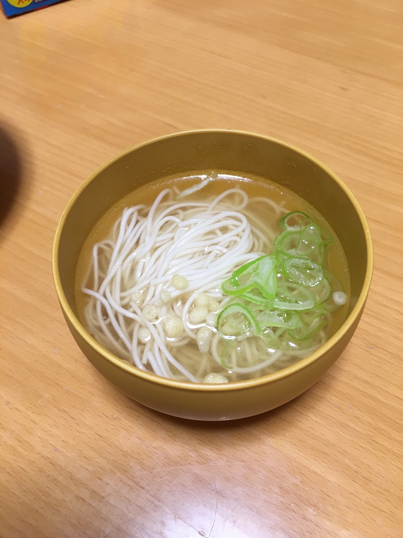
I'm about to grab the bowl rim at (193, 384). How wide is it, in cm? ~10.4 centimeters
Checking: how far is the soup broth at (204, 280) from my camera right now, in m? ~0.251 meters
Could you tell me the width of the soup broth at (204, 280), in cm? ~11.5 centimeters
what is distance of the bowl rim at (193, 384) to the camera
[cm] ~18.0 centimeters
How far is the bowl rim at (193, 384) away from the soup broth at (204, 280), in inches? ~3.1 inches
